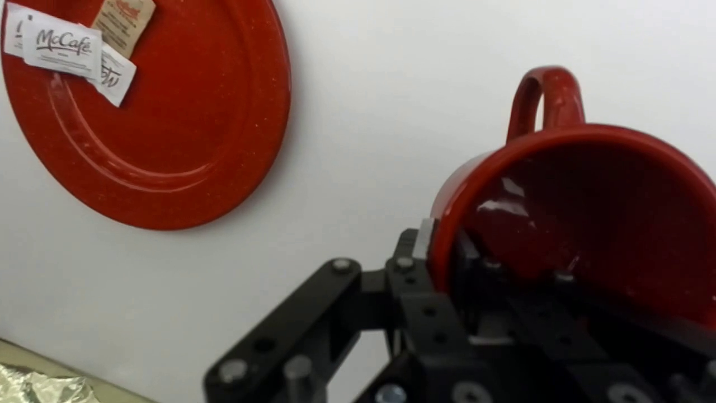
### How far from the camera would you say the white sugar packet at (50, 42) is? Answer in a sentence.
It's about 35.0 cm away.

